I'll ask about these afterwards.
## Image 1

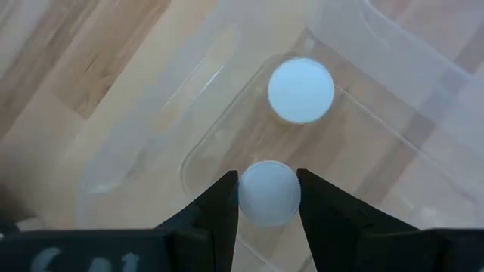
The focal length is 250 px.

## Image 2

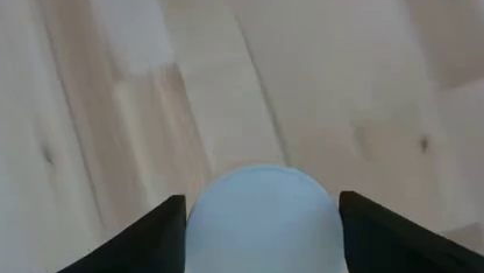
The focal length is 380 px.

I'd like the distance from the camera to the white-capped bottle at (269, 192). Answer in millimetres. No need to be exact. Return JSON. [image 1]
{"result_mm": 98}
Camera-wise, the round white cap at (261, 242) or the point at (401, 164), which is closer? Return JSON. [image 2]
{"result": "round white cap at (261, 242)"}
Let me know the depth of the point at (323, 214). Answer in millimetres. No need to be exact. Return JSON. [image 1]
{"result_mm": 76}
